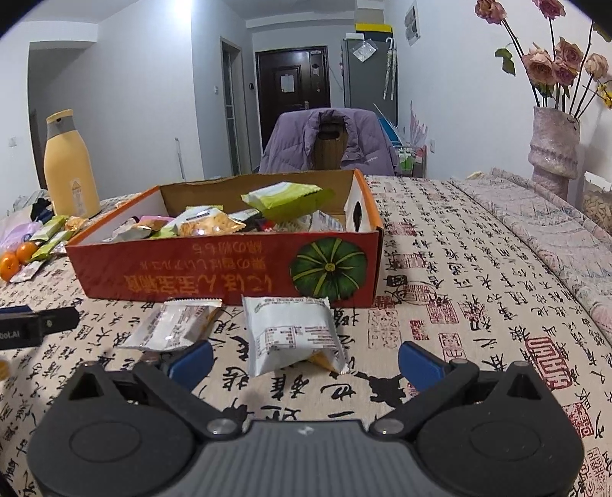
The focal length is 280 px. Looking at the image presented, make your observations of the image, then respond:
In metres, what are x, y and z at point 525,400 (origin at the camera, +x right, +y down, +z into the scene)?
(0.058, 0.033, 0.053)

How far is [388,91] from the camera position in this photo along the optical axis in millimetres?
2392

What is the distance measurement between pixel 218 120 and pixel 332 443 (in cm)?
346.6

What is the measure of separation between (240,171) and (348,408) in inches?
155.61

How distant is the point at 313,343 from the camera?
166 mm

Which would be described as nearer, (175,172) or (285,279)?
(285,279)

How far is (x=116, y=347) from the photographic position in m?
0.200

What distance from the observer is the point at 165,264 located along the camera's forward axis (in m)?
0.224

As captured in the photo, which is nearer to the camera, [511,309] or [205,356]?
[205,356]

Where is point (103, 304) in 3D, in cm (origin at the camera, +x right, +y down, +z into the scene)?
(-22.3, 3.1, 25.3)

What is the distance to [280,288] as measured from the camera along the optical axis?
228 mm

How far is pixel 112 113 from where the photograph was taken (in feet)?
7.237

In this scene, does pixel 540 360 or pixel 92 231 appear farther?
pixel 92 231

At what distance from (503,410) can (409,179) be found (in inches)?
25.97

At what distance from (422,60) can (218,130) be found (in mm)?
2315

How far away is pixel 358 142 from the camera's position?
3.508ft

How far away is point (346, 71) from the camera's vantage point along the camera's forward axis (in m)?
2.340

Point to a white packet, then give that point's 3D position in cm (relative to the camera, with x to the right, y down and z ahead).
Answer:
(293,334), at (-0.8, 3.5, 16.8)
